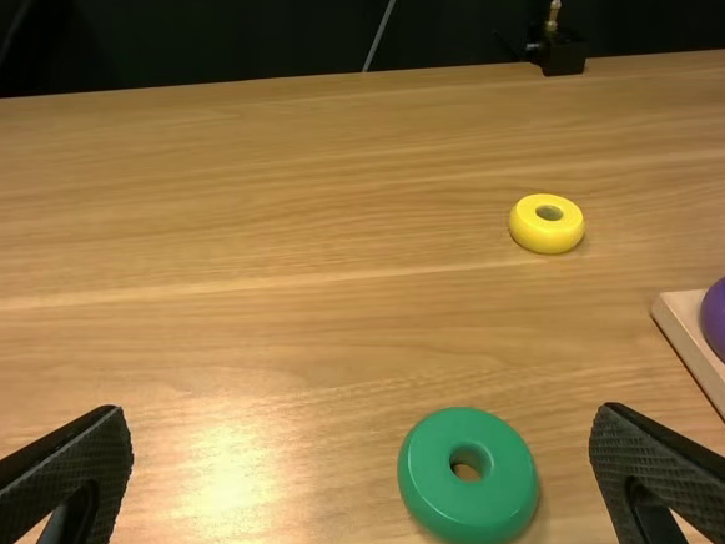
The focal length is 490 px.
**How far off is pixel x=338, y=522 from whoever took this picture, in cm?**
20.3 centimetres

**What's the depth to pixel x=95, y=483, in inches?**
2.7 inches

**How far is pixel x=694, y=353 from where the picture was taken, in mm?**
248 millimetres

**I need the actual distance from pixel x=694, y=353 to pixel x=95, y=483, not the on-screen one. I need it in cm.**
27.4 centimetres

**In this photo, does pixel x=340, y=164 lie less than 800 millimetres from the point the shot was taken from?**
yes

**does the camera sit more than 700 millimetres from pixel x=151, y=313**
no

